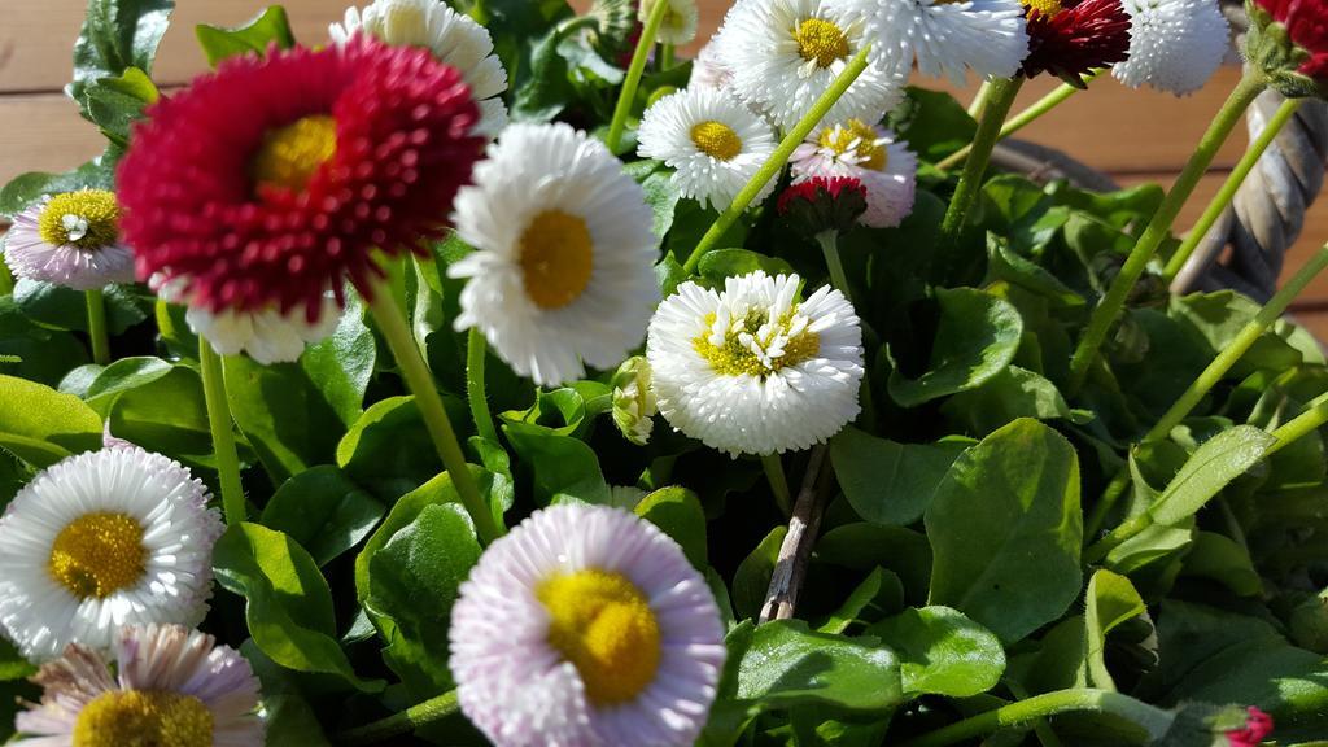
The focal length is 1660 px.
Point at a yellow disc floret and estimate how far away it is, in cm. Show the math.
Location: (603, 632)
Endpoints: (567, 575), (640, 693)
Span in the image = √((640 − 567)² + (693 − 575)²) = 139 px
Physical span ≈ 1.5 cm
Distance = focal length × physical span / span in the image = 1660 × 1.5 / 139 = 17.9 cm
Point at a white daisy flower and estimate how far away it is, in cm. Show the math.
Location: (588, 636)
Endpoints: (451, 623), (723, 649)
Span in the image = √((723 − 451)² + (649 − 623)²) = 273 px
Physical span ≈ 3.0 cm
Distance = focal length × physical span / span in the image = 1660 × 3.0 / 273 = 18.2 cm
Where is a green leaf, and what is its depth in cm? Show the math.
Location: (1008, 532)
Endpoints: (1003, 641), (1025, 420)
Span in the image = √((1025 − 1003)² + (641 − 420)²) = 222 px
Physical span ≈ 3.6 cm
Distance = focal length × physical span / span in the image = 1660 × 3.6 / 222 = 26.9 cm
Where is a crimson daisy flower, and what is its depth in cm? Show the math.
Location: (296, 173)
Endpoints: (123, 234), (477, 109)
Span in the image = √((477 − 123)² + (234 − 109)²) = 375 px
Physical span ≈ 4.1 cm
Distance = focal length × physical span / span in the image = 1660 × 4.1 / 375 = 18.1 cm
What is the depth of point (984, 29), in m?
0.246
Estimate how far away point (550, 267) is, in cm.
19.1
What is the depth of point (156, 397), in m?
0.282
